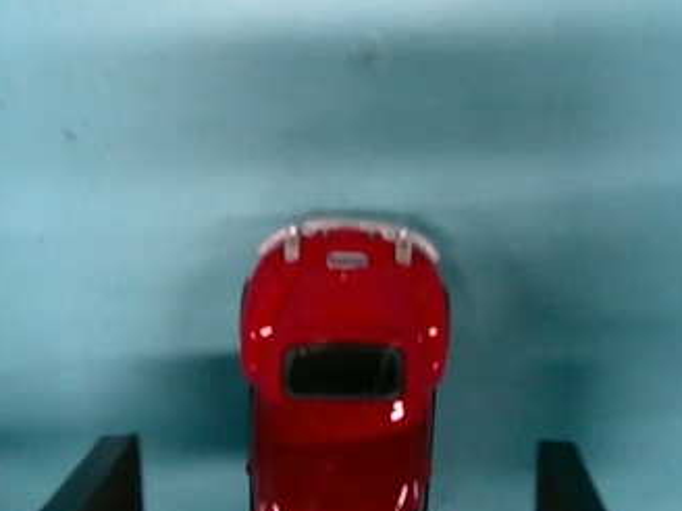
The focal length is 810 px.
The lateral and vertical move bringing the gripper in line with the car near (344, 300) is 0 cm to the left and 3 cm up.
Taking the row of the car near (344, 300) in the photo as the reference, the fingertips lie below it.
